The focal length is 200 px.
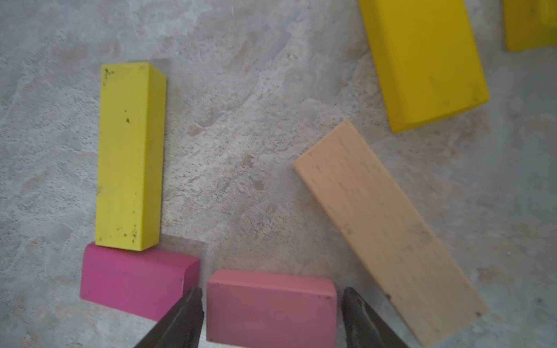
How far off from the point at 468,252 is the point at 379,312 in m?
0.048

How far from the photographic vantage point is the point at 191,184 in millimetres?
112

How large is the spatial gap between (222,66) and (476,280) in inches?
6.27

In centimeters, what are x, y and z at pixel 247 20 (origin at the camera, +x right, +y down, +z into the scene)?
(-1.2, -8.2, 10.5)

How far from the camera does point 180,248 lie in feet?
0.374

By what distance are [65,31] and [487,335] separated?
11.09 inches

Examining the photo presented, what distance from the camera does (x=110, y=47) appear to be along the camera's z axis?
12.0 cm

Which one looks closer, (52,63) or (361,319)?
(361,319)

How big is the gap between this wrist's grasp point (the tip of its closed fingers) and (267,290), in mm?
10

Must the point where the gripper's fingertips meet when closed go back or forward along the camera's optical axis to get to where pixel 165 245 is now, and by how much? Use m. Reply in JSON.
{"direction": "forward", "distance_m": 0.020}

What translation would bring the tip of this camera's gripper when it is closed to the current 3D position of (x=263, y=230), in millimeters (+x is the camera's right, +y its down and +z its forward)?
(-4, -27, 10)

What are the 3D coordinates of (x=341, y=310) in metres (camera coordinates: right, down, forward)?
(0.036, 0.058, 0.096)

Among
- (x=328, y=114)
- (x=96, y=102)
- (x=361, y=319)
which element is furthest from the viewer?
(x=96, y=102)

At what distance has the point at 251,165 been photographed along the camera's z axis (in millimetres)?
106

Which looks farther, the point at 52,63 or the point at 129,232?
the point at 52,63

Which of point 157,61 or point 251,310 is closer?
point 251,310

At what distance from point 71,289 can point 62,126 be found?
9.9cm

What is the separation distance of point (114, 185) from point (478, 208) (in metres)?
0.179

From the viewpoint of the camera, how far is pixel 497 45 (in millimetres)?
86

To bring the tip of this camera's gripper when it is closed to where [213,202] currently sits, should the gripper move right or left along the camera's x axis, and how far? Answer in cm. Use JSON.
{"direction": "left", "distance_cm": 3.3}

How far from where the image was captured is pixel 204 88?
0.360ft

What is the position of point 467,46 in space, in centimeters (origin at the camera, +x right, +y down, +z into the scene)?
(7.6, -5.0, 7.6)

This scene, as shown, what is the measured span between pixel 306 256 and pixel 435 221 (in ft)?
0.206

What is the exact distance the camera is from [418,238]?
8.1cm

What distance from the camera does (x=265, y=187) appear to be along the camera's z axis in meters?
0.105

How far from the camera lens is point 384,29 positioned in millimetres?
80

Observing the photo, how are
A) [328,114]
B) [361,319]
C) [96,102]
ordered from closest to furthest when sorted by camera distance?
1. [361,319]
2. [328,114]
3. [96,102]
